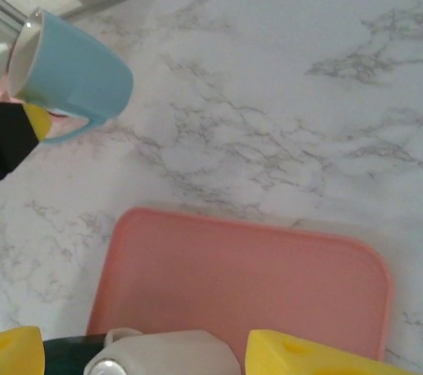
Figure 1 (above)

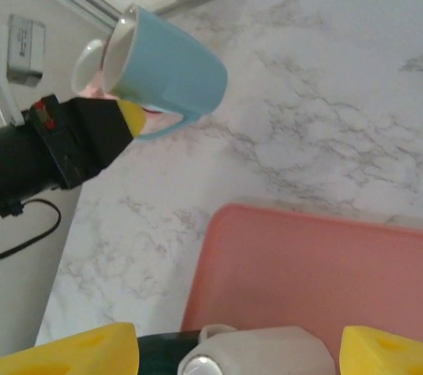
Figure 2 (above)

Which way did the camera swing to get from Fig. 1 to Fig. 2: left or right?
left
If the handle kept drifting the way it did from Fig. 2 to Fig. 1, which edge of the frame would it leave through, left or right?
left
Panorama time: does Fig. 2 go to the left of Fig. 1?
yes
